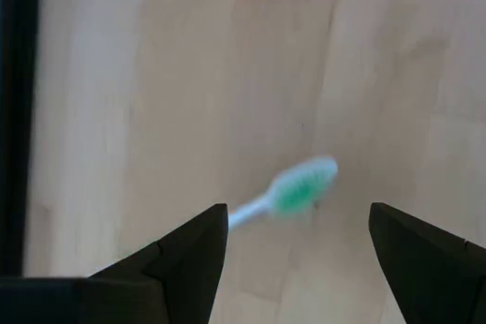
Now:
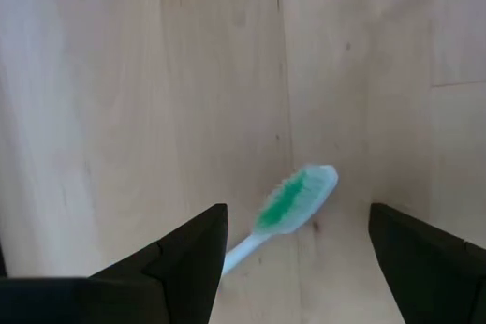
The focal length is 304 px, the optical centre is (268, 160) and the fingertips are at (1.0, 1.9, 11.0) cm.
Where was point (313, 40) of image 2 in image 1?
[348, 63]
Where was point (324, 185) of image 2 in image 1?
[327, 175]
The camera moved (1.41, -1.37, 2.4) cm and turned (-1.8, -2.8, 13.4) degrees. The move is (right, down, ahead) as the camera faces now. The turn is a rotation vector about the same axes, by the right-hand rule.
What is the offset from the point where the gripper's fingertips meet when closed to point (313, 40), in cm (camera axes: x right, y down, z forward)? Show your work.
In image 1: (348, 63)
Lens distortion: small
Corrected for the turn = (348, 63) rotated by (1.8, 2.8, -13.4) degrees = (338, 33)
Shift in x = 338 - 313 = 25 px
Pixels from centre = 338 - 268 = 70 px
Depth = (focal length · move right - pixels from centre · move ahead) / shift = (304 · 1.41 - 70 · 2.4) / 25 = (428.64 - 168) / 25 = 260.64 / 25 = 10.4 cm
Right of the camera = (x - centre x) · depth / focal length = (313 - 268) · 10.4 / 304 = 1.5 cm
Down from the camera = (y - centre y) · depth / focal length = (40 - 160) · 10.4 / 304 = -4.1 cm
From the fingertips = (right, down, depth) - fingertips = (1.5, -4.1, 10.4) - (1.0, 1.9, 11.0) = (0.5, -6.0, -0.6) cm
Would the fingertips close on that exact spot? no
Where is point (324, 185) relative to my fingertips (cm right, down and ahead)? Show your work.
In image 1: (327, 175)
Lens distortion: small
Corrected for the turn = (327, 175) rotated by (1.8, 2.8, -13.4) degrees = (343, 150)
Shift in y = 150 - 185 = -35 px
Pixels from centre = 150 - 160 = -10 px
Depth = (focal length · move down - pixels from centre · move ahead) / shift = (304 · (-1.37) - (-10) · 2.4) / (-35) = (-416.48 - (-24)) / (-35) = -392.48 / (-35) = 11.2 cm
Right of the camera = (x - centre x) · depth / focal length = (324 - 268) · 11.2 / 304 = 2.1 cm
Down from the camera = (y - centre y) · depth / focal length = (185 - 160) · 11.2 / 304 = 0.9 cm
From the fingertips = (right, down, depth) - fingertips = (2.1, 0.9, 11.2) - (1.0, 1.9, 11.0) = (1.1, -1.0, 0.2) cm
Would the fingertips close on that exact spot? maybe
